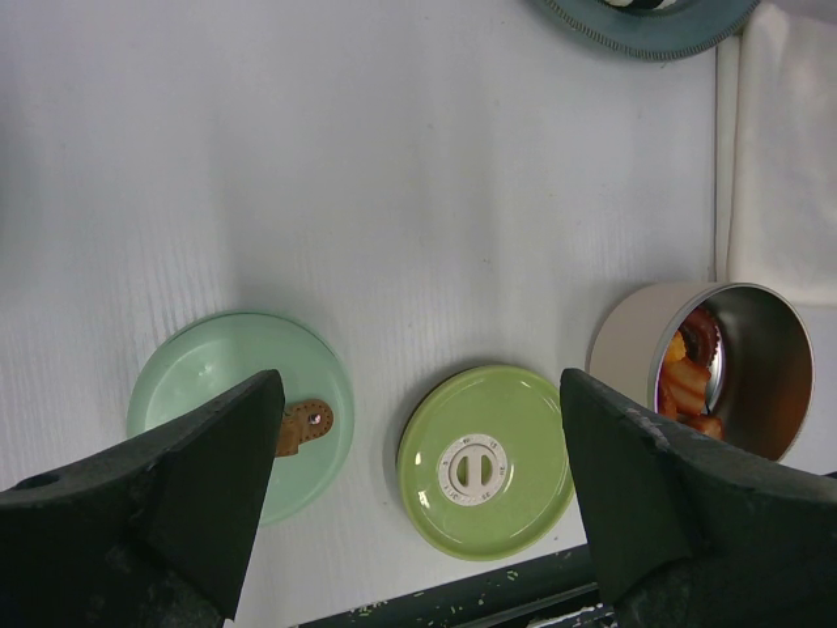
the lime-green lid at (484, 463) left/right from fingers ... Right by 3.6 cm.
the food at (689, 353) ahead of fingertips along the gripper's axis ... 10.7 cm.
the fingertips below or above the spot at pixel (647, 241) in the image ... Below.
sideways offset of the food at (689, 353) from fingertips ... Right by 17.3 cm.
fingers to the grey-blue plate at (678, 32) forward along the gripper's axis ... 24.3 cm.
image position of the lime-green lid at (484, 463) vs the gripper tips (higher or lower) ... Lower.
